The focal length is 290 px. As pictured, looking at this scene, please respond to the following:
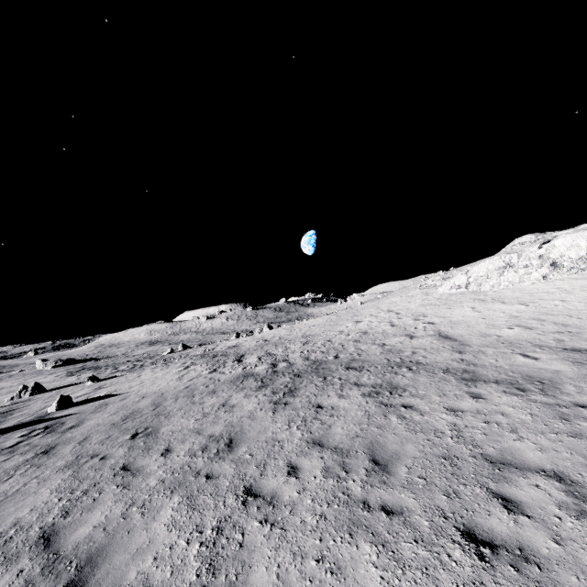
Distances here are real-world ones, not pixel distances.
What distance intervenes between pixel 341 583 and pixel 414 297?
27.3 metres

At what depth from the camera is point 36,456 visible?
9.56 meters

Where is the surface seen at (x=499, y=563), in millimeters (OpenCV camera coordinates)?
(2853, 3742, 4066)

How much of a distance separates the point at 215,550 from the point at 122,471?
14.2 feet

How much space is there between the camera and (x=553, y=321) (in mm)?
13266

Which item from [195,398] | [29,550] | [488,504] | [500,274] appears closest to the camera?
[488,504]

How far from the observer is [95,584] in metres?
4.68

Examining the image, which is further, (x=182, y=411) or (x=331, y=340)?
(x=331, y=340)

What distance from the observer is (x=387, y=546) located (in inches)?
180

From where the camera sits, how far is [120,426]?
1127 centimetres

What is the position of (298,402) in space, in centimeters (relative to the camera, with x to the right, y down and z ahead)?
(18, 395, 1066)

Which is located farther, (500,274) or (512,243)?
(512,243)

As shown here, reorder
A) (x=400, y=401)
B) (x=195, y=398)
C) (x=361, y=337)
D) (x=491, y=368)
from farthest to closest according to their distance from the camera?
1. (x=361, y=337)
2. (x=195, y=398)
3. (x=491, y=368)
4. (x=400, y=401)

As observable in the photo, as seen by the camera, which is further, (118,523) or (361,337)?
(361,337)

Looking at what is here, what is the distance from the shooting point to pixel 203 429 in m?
9.67

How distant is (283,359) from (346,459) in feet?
39.4

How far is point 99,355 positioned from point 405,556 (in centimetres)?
9149

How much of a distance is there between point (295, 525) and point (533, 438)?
5.46 metres

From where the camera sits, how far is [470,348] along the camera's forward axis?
1277 centimetres

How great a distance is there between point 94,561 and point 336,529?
13.9ft

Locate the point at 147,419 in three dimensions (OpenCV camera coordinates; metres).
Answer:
(-5.77, 4.97, 11.58)

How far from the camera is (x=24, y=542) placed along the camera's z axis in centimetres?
578

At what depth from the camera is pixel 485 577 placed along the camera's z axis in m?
3.92
